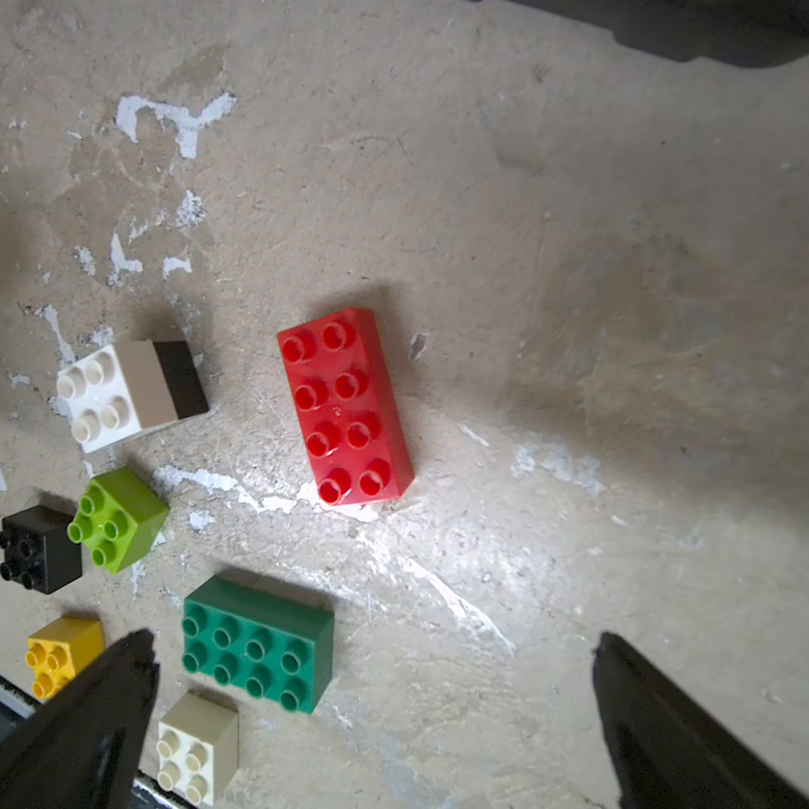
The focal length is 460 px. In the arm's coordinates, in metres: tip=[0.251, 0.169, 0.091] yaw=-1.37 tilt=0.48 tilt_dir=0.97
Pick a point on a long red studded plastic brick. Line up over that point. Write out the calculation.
Long red studded plastic brick: at (338, 377)
Going straight down, the gripper lands at: (442, 519)
Gap right in the picture: about -0.033 m
Gap up in the picture: about 0.051 m
Picture right, in the arm's axes = (cos(yaw), sin(yaw)) = (cos(-1.37), sin(-1.37)) = (0.199, -0.980)
Picture up, in the arm's axes = (-sin(yaw), cos(yaw)) = (0.980, 0.199)
Move = gap right * picture right + gap up * picture up = -0.033 * (0.199, -0.980) + 0.051 * (0.980, 0.199) = (0.043, 0.042) m
Goal = tip + move = (0.251, 0.169) + (0.043, 0.042) = (0.294, 0.211) m
Length of the move = sqrt(0.043^2 + 0.042^2) = 0.060 m
Lined up before the move (within 0.02 m)? 0.060 >= 0.02, so no
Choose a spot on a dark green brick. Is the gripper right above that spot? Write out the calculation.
Dark green brick: at (257, 642)
Going straight down, the gripper lands at: (442, 519)
Gap right in the picture: about -0.068 m
Gap up in the picture: about -0.049 m
Picture right, in the arm's axes = (cos(yaw), sin(yaw)) = (cos(-1.37), sin(-1.37)) = (0.199, -0.980)
Picture up, in the arm's axes = (-sin(yaw), cos(yaw)) = (0.980, 0.199)
Move = gap right * picture right + gap up * picture up = -0.068 * (0.199, -0.980) + (-0.049) * (0.980, 0.199) = (-0.062, 0.057) m
Goal = tip + move = (0.251, 0.169) + (-0.062, 0.057) = (0.189, 0.226) m
Length of the move = sqrt((-0.062)^2 + 0.057^2) = 0.084 m
Lined up (within 0.02 m)? 0.084 >= 0.02, so no
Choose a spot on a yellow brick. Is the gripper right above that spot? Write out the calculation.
Yellow brick: at (64, 647)
Going straight down, the gripper lands at: (442, 519)
Gap right in the picture: about -0.189 m
Gap up in the picture: about -0.084 m
Picture right, in the arm's axes = (cos(yaw), sin(yaw)) = (cos(-1.37), sin(-1.37)) = (0.199, -0.980)
Picture up, in the arm's axes = (-sin(yaw), cos(yaw)) = (0.980, 0.199)
Move = gap right * picture right + gap up * picture up = -0.189 * (0.199, -0.980) + (-0.084) * (0.980, 0.199) = (-0.120, 0.169) m
Goal = tip + move = (0.251, 0.169) + (-0.120, 0.169) = (0.131, 0.338) m
Length of the move = sqrt((-0.120)^2 + 0.169^2) = 0.207 m
Lined up (within 0.02 m)? 0.207 >= 0.02, so no
